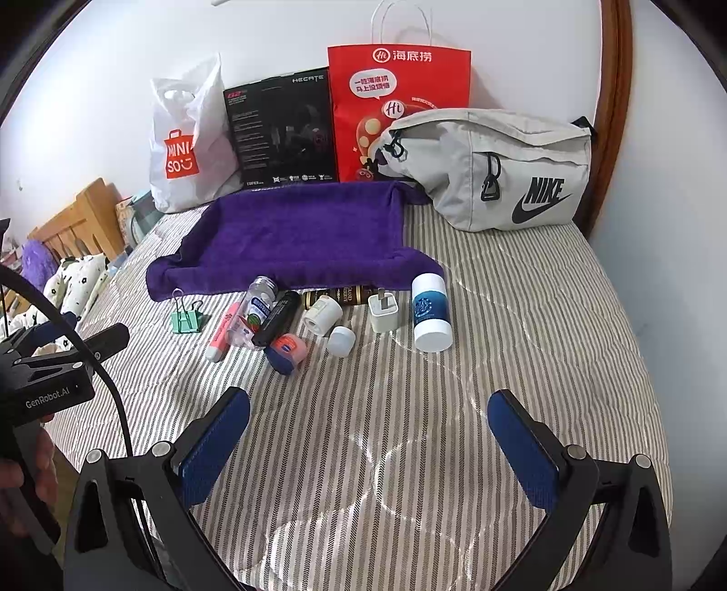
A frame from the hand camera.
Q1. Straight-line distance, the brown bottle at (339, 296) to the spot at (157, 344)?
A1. 247 millimetres

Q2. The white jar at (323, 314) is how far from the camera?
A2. 270 millimetres

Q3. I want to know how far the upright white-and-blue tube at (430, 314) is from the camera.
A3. 253 millimetres

